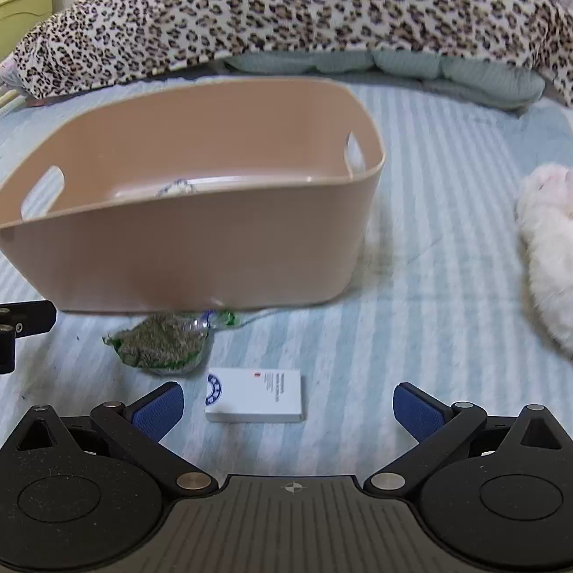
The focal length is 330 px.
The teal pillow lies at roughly 0.53 meters from the camera.
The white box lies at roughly 0.19 meters from the camera.
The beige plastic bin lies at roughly 0.18 meters from the camera.
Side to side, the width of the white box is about 0.03 meters.
